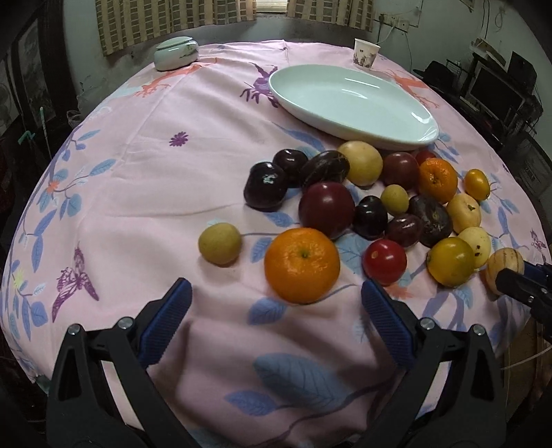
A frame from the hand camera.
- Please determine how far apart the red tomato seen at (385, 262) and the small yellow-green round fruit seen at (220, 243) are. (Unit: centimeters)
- 10.3 cm
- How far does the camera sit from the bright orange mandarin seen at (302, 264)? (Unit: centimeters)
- 10.8 cm
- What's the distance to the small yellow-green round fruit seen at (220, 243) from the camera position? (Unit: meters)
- 0.127 m
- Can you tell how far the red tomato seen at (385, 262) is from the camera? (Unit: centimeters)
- 11.7 cm
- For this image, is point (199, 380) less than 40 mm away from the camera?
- no
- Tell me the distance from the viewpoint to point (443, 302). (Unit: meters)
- 0.096 m
